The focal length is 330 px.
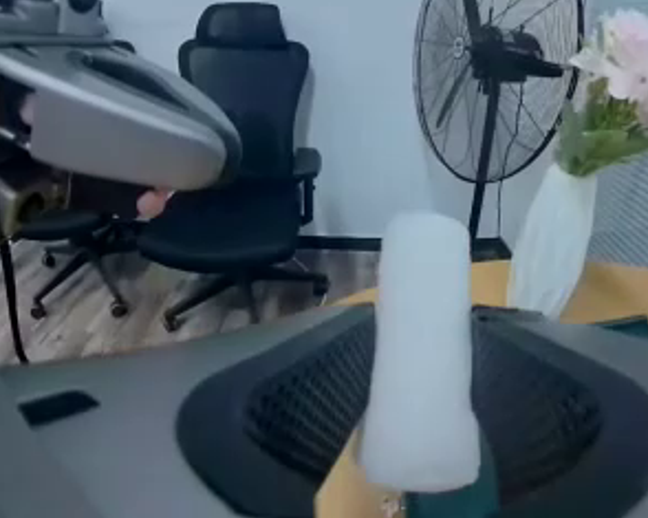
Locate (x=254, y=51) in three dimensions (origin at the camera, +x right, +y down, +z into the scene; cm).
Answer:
(-30.7, -75.7, 112.4)

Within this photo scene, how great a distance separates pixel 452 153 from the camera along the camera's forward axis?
39.70 inches

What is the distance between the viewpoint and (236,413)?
0.07 metres

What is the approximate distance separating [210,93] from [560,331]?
1414 millimetres

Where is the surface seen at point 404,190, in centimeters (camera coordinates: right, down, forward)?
(35.9, -30.0, 146.3)

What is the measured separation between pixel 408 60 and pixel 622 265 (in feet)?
3.51

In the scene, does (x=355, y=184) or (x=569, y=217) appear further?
(x=355, y=184)

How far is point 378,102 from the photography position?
1.23 meters

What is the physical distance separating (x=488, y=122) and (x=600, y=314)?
0.71 m

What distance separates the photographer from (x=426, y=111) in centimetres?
107.6

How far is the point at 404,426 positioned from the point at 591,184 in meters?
0.27

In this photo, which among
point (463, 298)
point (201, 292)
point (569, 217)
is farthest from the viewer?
point (201, 292)

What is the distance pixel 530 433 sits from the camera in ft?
0.27

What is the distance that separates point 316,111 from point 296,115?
89mm

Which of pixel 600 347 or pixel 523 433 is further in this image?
pixel 523 433

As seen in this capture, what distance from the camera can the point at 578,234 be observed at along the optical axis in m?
0.25

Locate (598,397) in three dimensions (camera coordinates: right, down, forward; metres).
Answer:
(0.051, 0.033, 0.055)

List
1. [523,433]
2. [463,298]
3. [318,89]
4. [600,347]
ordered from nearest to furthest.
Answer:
[600,347] → [523,433] → [463,298] → [318,89]

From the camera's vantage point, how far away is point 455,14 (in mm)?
769

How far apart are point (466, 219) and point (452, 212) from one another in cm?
7.9

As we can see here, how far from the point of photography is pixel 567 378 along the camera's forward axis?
2.54 inches

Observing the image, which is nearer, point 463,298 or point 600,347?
point 600,347

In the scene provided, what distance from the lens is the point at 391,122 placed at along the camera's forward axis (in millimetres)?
1272
